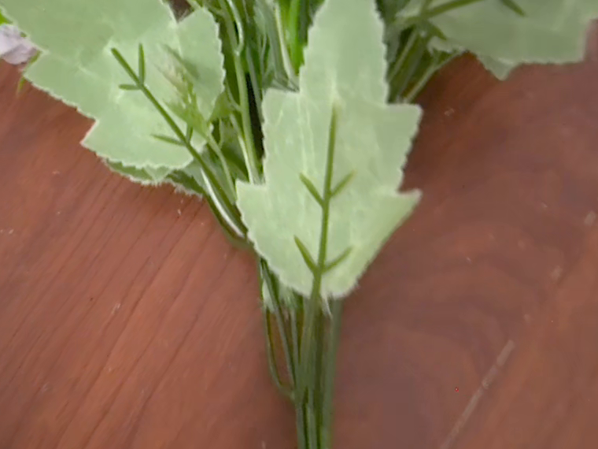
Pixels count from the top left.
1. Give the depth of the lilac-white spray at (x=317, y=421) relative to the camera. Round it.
The lilac-white spray at (x=317, y=421) sits about 5 inches away.
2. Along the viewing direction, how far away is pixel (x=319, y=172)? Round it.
It's 5 inches away.
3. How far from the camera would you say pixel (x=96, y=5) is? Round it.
5 inches.
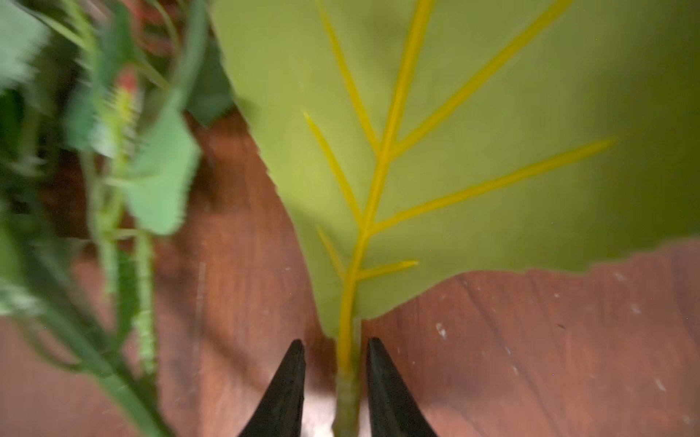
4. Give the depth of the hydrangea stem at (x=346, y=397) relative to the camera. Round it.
The hydrangea stem at (x=346, y=397) sits about 4 inches away.
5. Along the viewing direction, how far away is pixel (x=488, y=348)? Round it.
It's 4 inches away.
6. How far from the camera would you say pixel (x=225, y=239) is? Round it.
4 inches.
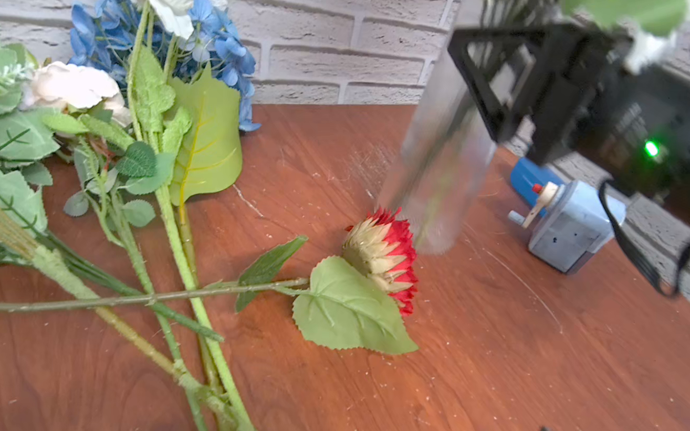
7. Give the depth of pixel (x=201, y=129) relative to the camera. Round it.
Pixel (x=201, y=129) sits about 13 inches away.
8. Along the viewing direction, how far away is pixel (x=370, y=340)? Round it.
It's 10 inches away.
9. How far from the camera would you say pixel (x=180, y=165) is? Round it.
12 inches.
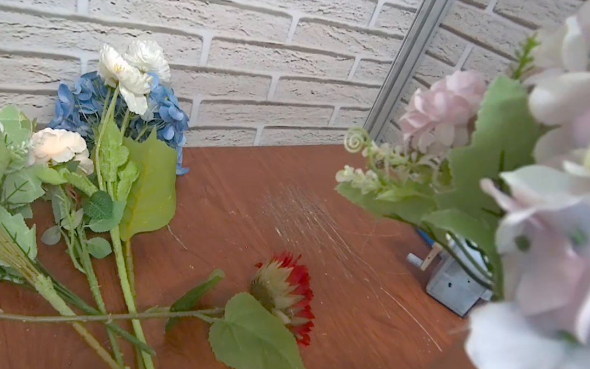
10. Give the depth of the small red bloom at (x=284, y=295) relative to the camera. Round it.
The small red bloom at (x=284, y=295) sits about 13 inches away.
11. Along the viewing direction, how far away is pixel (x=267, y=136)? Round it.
It's 28 inches away.
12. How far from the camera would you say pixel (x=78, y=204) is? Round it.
14 inches.
